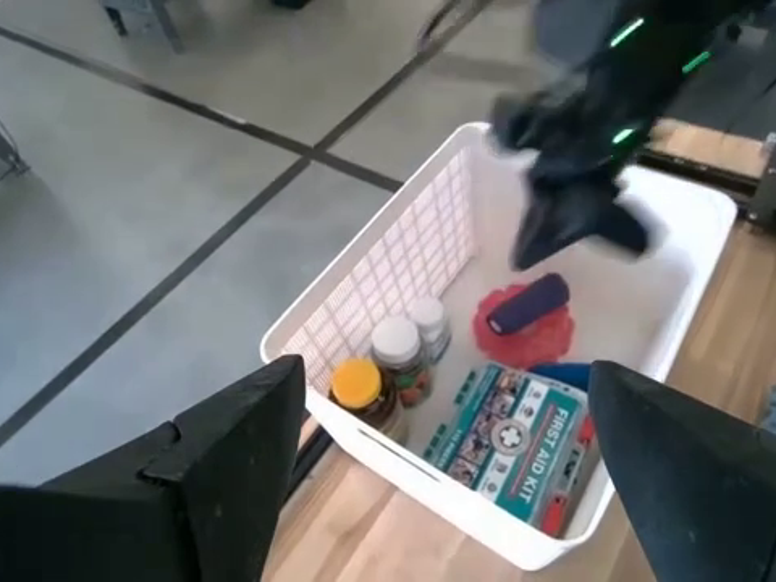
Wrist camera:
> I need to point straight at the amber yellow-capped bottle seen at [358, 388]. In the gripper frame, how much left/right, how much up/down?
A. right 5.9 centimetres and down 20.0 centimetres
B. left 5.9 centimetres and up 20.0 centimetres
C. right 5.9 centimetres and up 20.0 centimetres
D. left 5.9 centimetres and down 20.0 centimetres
D.
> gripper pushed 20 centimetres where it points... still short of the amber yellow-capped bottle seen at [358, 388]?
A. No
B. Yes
B.
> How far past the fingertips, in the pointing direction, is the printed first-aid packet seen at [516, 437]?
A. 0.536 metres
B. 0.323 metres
B.
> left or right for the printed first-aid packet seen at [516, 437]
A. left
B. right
B.
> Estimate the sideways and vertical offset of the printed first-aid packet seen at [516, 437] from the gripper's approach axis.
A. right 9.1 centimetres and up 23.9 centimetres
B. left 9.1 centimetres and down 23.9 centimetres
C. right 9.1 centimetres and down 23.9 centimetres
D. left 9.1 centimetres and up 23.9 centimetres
C.
